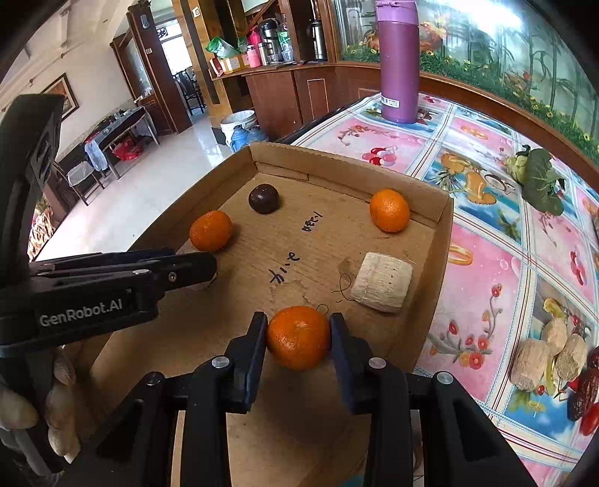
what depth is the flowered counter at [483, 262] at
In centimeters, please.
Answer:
around 13.9 centimeters
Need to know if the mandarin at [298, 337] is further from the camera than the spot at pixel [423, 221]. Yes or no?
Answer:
no
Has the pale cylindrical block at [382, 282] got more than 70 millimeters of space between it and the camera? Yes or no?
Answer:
yes
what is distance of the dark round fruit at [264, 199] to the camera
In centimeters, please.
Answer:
around 18.7 centimeters
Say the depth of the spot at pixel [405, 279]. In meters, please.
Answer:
around 0.113 meters
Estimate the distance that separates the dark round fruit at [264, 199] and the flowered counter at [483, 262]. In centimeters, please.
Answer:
around 19.0 centimeters
